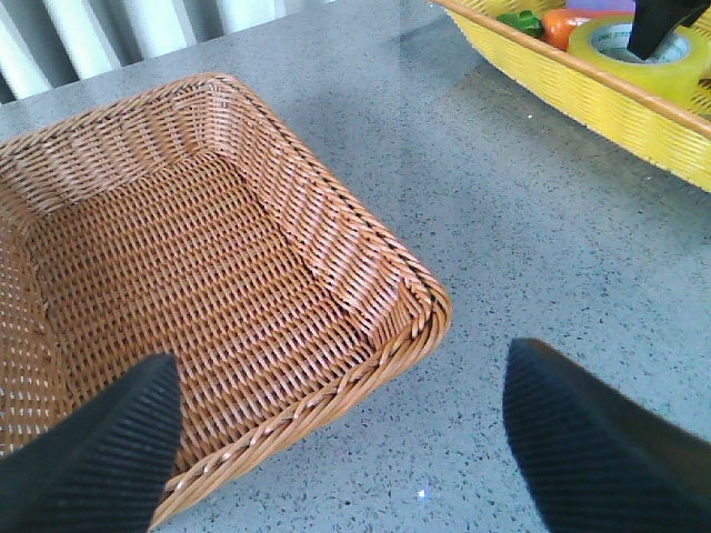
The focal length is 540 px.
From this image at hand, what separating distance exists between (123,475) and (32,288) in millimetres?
355

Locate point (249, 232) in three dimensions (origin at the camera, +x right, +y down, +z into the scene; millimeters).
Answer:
(-80, -7, 409)

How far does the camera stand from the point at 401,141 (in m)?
0.49

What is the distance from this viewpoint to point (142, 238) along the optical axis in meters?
0.41

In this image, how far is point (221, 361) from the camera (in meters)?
0.33

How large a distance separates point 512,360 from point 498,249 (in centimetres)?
29.5

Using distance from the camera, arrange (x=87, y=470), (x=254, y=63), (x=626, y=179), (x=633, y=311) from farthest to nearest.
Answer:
(x=254, y=63) → (x=626, y=179) → (x=633, y=311) → (x=87, y=470)

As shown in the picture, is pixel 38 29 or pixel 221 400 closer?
pixel 221 400

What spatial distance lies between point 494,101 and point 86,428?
497 millimetres

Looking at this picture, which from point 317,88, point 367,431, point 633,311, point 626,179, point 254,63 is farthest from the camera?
point 254,63

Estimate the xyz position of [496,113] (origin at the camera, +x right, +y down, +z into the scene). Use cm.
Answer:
(12.9, -11.8, 50.4)

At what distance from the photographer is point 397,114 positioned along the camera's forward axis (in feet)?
1.71

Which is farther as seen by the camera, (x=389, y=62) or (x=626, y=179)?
(x=389, y=62)

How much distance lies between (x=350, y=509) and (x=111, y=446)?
231 mm

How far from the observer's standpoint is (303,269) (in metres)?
0.38

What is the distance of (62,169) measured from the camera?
441 mm

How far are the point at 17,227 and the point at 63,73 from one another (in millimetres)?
286

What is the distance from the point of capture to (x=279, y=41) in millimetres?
648

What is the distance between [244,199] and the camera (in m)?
0.44

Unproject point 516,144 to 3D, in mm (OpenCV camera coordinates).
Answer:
(137, -83, 469)

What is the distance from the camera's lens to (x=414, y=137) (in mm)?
492

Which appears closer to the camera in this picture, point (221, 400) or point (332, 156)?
point (221, 400)

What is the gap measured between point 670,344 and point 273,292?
0.807 feet
